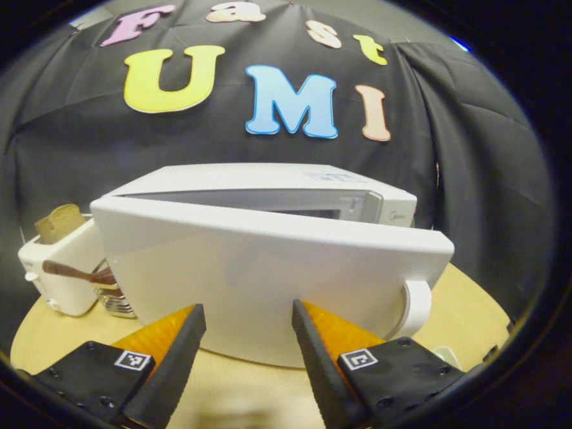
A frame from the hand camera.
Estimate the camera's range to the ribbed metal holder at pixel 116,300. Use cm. 23.5
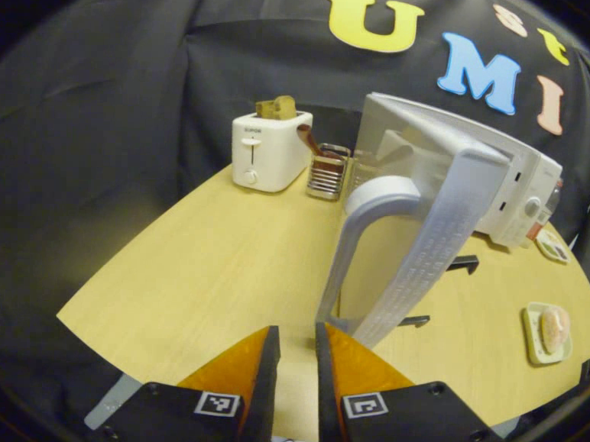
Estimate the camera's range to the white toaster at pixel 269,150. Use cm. 46.7
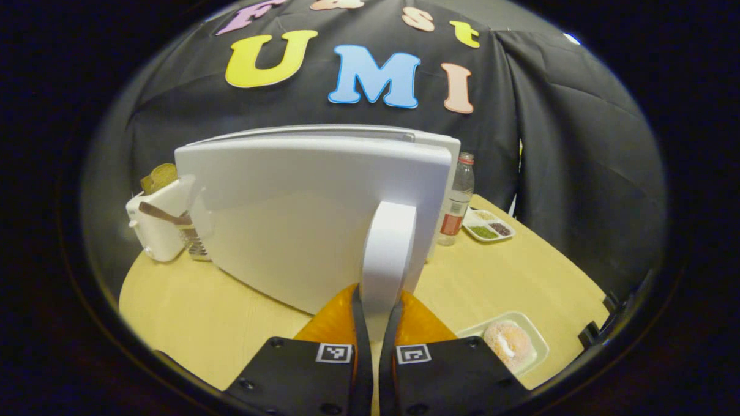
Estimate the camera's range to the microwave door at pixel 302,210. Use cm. 13.2
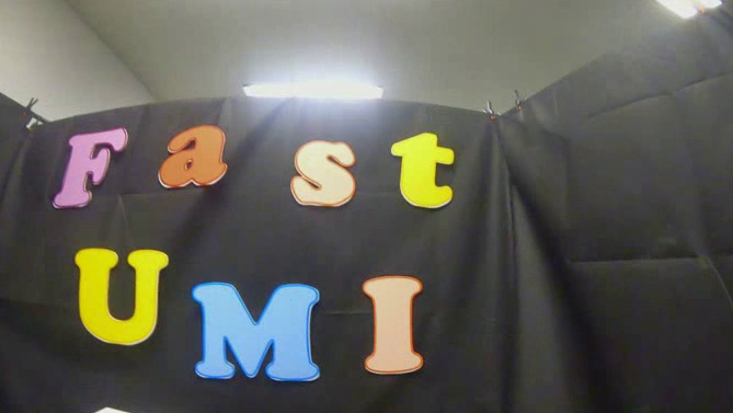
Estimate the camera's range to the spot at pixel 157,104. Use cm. 104.4
